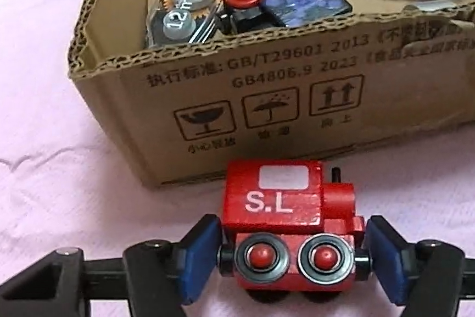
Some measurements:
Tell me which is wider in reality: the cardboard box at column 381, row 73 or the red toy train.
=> cardboard box
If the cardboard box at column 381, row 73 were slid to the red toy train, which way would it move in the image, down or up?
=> down
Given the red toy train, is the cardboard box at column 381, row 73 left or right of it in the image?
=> right
